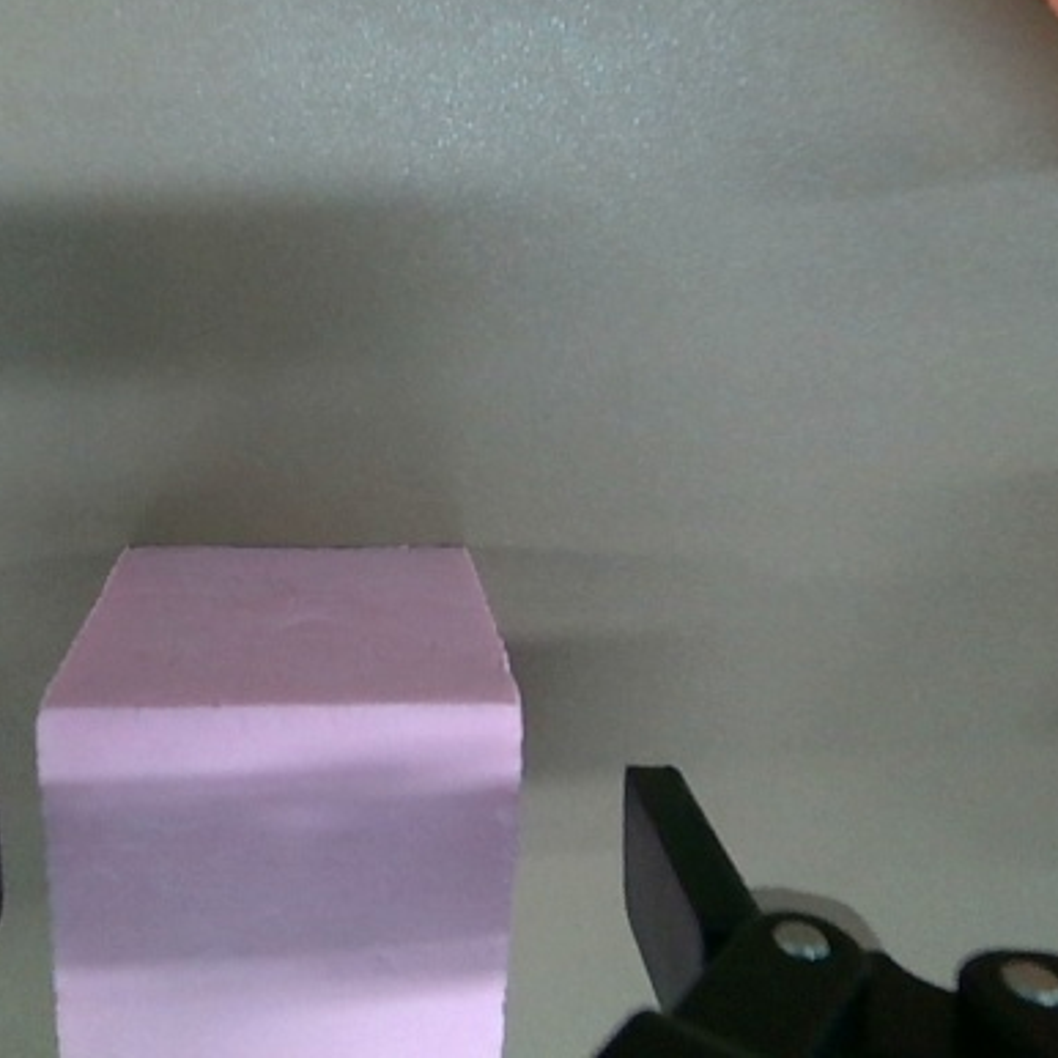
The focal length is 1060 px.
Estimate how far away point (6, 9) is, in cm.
16.0
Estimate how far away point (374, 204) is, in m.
0.170
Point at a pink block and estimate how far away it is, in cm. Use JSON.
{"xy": [280, 730], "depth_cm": 12.6}
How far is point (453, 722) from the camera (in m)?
0.127
